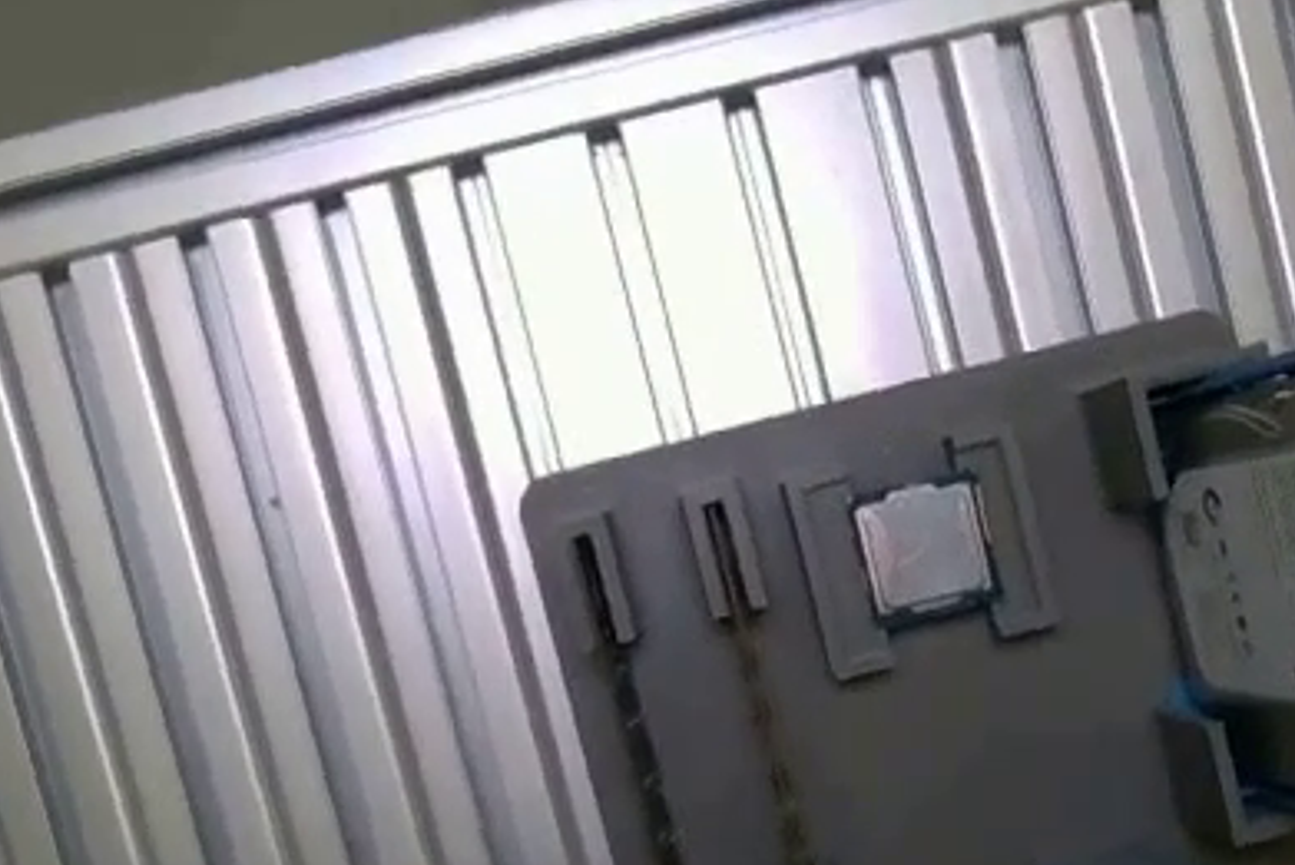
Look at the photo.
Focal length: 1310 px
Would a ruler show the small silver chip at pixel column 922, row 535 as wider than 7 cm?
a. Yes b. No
b. No
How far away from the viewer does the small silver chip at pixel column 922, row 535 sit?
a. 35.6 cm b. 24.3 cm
a. 35.6 cm
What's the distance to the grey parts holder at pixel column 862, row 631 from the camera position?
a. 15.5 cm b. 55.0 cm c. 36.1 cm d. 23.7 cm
c. 36.1 cm
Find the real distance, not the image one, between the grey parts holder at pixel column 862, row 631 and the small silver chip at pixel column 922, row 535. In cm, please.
3.1 cm.
